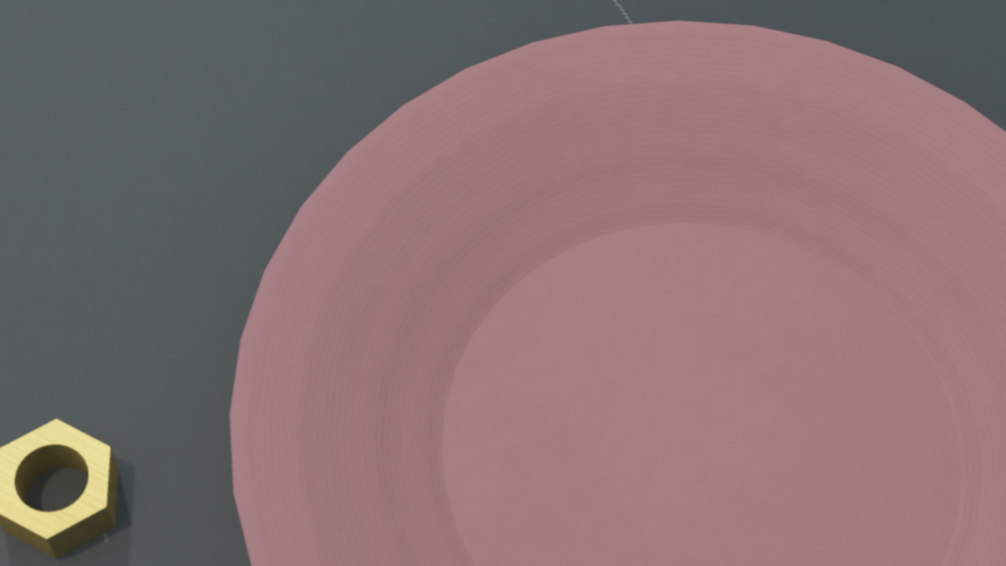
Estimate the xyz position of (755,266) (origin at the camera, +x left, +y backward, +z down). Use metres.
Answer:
(-0.047, -0.360, -0.003)

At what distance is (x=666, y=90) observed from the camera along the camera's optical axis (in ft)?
1.200

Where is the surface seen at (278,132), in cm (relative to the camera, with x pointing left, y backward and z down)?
(4.4, -37.6, -3.0)

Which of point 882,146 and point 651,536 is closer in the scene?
point 651,536

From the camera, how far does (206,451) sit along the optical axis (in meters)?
0.343

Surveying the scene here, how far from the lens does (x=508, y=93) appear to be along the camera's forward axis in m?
0.361

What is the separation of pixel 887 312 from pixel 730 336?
30 mm

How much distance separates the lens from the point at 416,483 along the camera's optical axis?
334mm

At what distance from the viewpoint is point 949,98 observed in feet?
1.185

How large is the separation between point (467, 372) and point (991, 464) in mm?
95

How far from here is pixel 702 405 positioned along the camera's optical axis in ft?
1.135

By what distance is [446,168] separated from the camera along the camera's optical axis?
0.356 m

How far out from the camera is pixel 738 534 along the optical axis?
334 millimetres

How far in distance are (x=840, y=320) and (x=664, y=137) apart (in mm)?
48

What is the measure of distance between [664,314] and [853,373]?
36mm

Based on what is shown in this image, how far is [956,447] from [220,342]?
13.5cm

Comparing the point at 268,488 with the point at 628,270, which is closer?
the point at 268,488

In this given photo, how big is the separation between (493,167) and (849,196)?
67 millimetres

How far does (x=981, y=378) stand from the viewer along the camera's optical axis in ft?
1.137

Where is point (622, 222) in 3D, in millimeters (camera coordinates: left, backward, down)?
(-23, -363, -11)

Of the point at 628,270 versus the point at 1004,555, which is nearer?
the point at 1004,555
